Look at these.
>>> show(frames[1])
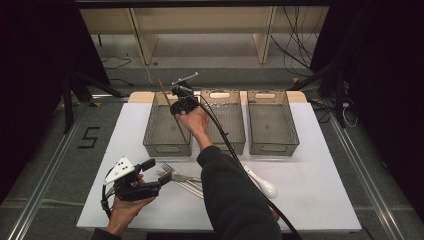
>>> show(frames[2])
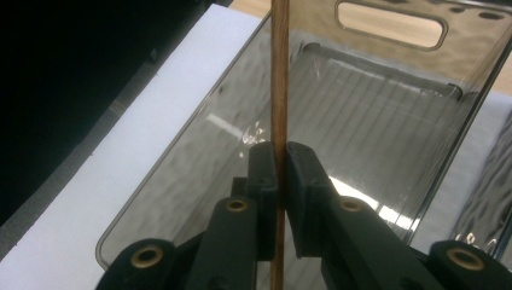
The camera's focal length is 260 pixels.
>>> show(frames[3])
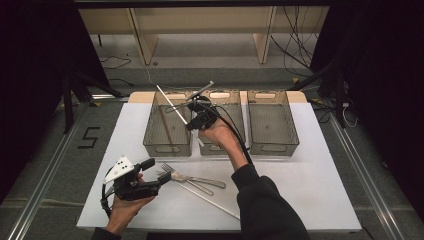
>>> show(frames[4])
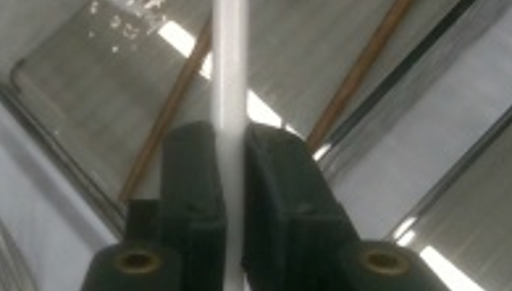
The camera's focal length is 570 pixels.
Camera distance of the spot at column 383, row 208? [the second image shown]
19.8 cm.

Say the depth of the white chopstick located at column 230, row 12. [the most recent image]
8.8 cm.

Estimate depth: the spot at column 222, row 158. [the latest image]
8.9 cm.

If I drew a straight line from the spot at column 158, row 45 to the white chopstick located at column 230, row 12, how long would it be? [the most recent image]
18.3 cm.

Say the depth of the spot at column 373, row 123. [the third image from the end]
22.5 cm.

